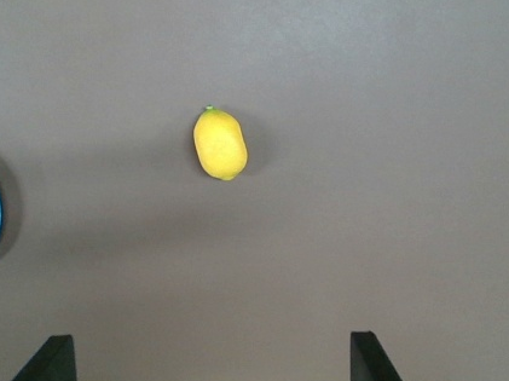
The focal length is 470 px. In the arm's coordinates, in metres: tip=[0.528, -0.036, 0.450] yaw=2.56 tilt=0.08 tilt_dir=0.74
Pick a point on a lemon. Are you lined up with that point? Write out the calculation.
Lemon: pixel (219, 139)
Where the gripper would land: (238, 154)
Error right in the picture ~ -0.022 m
Error up in the picture ~ 0.018 m
Picture right, in the arm's axes = (cos(yaw), sin(yaw)) = (cos(2.56), sin(2.56)) = (-0.836, 0.549)
Picture up, in the arm's axes = (-sin(yaw), cos(yaw)) = (-0.549, -0.836)
Move = error right * picture right + error up * picture up = -0.022 * (-0.836, 0.549) + 0.018 * (-0.549, -0.836) = (0.009, -0.027) m
New position = tip + move = (0.528, -0.036) + (0.009, -0.027) = (0.537, -0.063) m
Length of the move = sqrt(0.009**2 + (-0.027)**2) = 0.028 m
Lined up (within 0.02 m)? 0.028 >= 0.02, so no
